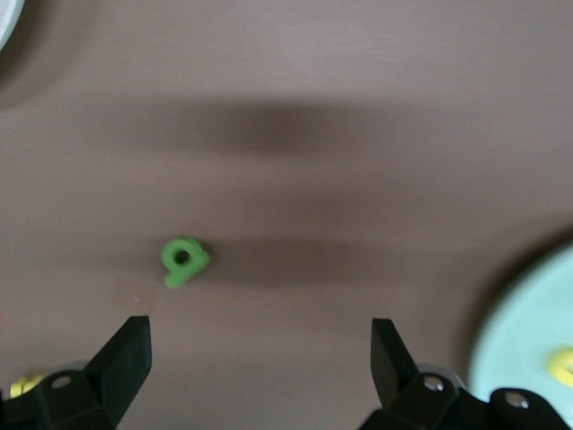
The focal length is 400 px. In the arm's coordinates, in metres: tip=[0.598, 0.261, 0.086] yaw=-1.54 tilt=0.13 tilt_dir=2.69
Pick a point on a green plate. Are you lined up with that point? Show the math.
Green plate: pixel (533, 338)
Spot straight below the gripper: (281, 247)
Gap right in the image ≈ 0.160 m
Gap up in the image ≈ -0.059 m
Image right, in the arm's axes = (cos(yaw), sin(yaw)) = (cos(-1.54), sin(-1.54)) = (0.031, -1.000)
Image up, in the arm's axes = (-sin(yaw), cos(yaw)) = (1.000, 0.031)
Move = gap right * image right + gap up * image up = 0.160 * (0.031, -1.000) + (-0.059) * (1.000, 0.031) = (-0.054, -0.162) m
Target = tip + move = (0.598, 0.261) + (-0.054, -0.162) = (0.544, 0.099) m
Length of the move = sqrt((-0.054)^2 + (-0.162)^2) = 0.171 m
Lined up (within 0.02 m)? 0.171 >= 0.02, so no
